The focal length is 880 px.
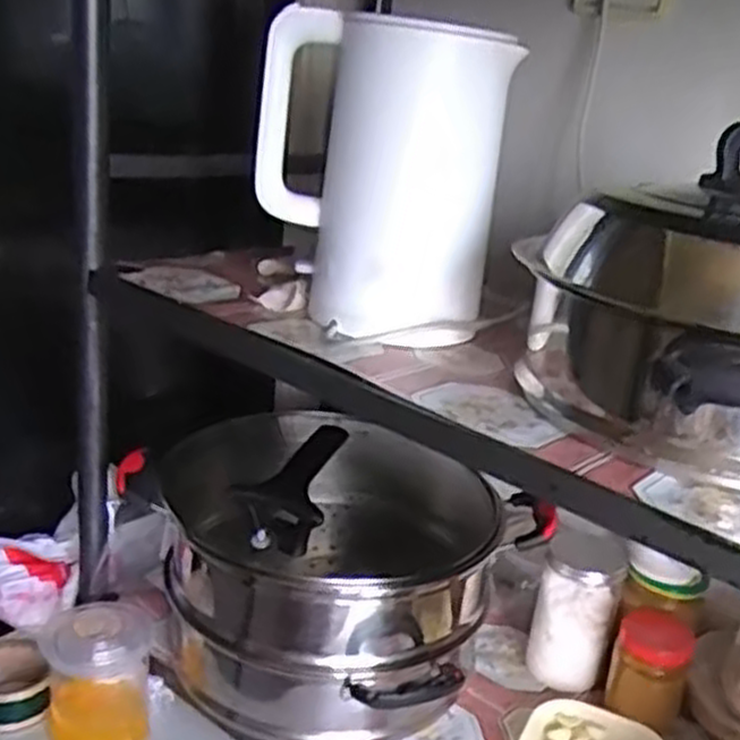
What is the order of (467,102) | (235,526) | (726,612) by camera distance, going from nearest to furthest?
(467,102)
(726,612)
(235,526)

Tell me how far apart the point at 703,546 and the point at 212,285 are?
533 millimetres

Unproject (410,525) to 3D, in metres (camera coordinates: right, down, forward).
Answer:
(0.046, 0.175, 0.988)

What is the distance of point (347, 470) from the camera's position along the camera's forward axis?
0.973 m

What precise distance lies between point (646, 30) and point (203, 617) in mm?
713

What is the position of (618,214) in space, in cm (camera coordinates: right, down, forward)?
(16.9, -10.5, 60.2)

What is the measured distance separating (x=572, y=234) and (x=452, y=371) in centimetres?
14.7

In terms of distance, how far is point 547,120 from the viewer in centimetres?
94.9

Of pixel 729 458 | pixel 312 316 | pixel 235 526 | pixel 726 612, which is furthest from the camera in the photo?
pixel 235 526

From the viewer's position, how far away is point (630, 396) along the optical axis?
612mm

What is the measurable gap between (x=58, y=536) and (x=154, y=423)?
35.1 centimetres

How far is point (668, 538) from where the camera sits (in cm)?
50.1

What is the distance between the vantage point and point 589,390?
62.4 centimetres

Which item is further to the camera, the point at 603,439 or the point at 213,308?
the point at 213,308

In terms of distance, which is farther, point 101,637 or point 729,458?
point 101,637

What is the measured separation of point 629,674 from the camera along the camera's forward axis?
2.842 feet

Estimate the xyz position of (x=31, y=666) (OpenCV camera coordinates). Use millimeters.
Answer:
(-364, 319, 953)

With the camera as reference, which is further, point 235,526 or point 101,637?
point 235,526

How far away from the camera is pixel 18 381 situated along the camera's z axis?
1.200 meters

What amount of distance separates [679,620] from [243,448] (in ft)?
1.681

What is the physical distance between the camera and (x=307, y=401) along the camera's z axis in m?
1.083

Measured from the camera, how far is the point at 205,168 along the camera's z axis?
0.930 m

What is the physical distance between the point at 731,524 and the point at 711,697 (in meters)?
0.448
